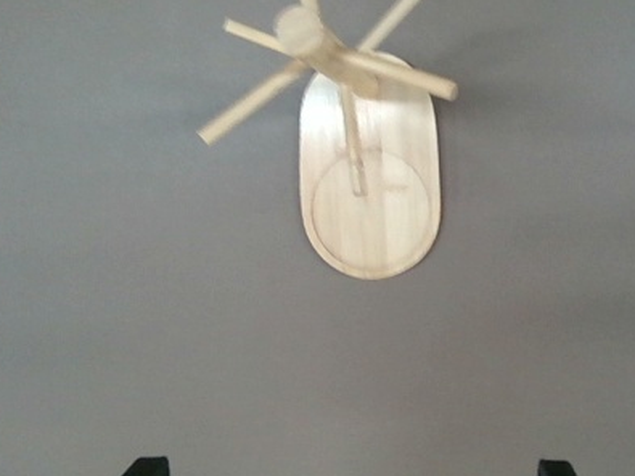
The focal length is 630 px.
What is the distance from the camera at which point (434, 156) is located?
1.948ft

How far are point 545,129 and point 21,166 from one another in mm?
534

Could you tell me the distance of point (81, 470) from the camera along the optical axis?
72.8cm

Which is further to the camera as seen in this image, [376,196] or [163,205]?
[163,205]

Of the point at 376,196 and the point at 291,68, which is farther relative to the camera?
the point at 376,196

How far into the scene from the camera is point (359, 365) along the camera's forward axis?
0.648m

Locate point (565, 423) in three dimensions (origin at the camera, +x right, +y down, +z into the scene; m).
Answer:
(0.256, 0.193, 0.614)

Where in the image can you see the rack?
(357, 110)

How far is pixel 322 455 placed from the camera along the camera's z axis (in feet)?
2.203

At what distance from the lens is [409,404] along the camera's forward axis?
64.4 centimetres

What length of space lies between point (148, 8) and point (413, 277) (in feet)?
1.215

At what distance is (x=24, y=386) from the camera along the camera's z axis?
72.5 cm

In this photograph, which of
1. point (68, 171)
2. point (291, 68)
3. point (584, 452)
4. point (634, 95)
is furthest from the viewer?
point (68, 171)

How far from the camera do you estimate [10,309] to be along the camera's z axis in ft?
2.341

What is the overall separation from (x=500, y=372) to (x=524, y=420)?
59 millimetres

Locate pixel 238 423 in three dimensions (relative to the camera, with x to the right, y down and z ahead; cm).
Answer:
(-8.4, 20.2, 68.4)

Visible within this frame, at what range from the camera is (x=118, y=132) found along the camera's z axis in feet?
2.170

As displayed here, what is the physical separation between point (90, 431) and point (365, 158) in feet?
1.422
